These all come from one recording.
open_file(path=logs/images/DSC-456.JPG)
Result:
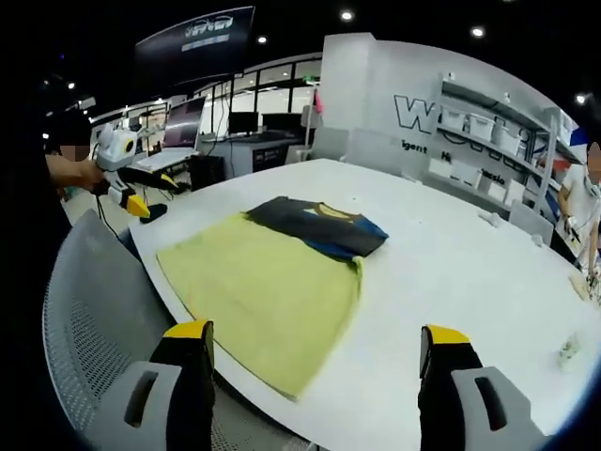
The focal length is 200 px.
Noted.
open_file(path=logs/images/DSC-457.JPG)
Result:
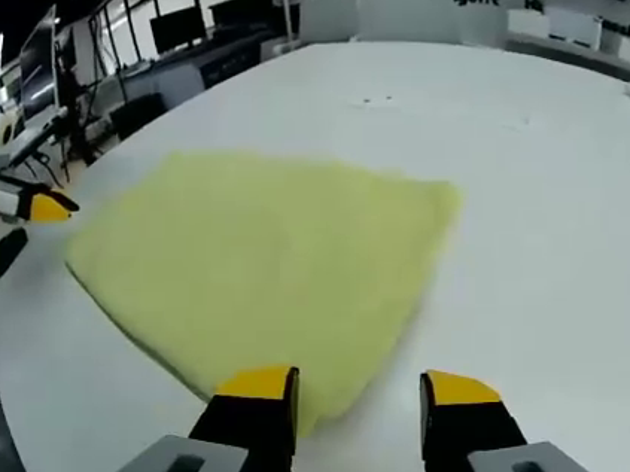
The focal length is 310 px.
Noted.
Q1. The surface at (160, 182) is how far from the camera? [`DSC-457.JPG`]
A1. Estimated at 35.5cm.

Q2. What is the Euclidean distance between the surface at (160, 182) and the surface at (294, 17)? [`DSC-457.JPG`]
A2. Just about 252.5cm.

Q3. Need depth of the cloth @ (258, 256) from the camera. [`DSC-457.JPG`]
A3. Depth: 22.8cm.

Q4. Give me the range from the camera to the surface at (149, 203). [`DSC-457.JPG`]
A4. Its depth is about 32.0cm.

